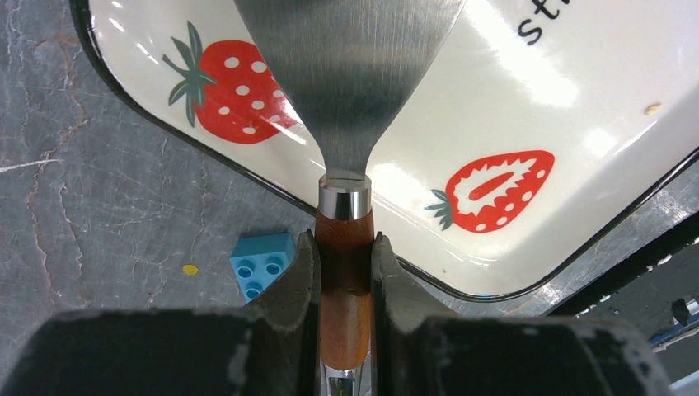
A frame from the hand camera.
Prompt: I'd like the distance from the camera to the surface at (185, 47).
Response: Close to 15.8 centimetres.

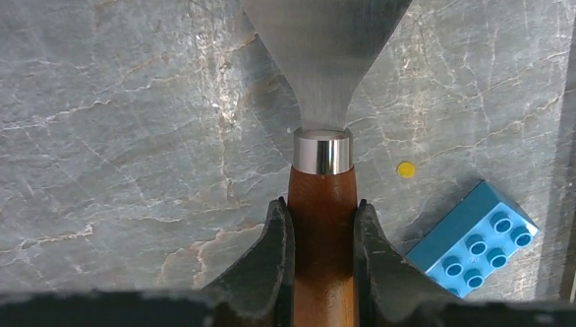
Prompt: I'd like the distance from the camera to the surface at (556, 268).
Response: Close to 23.3 centimetres.

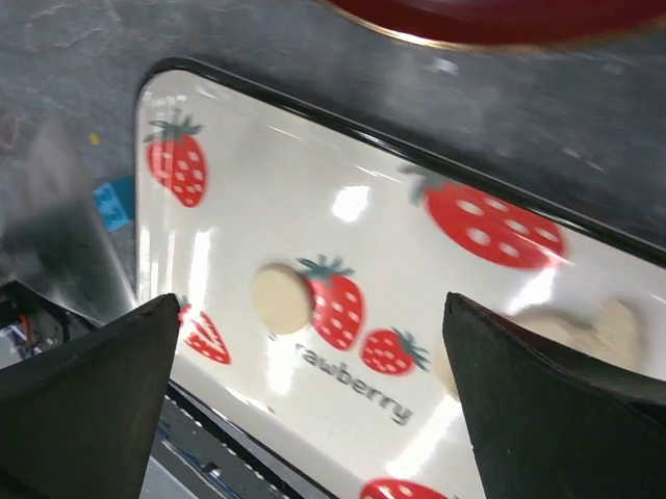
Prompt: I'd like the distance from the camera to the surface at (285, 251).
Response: Close to 28.0 centimetres.

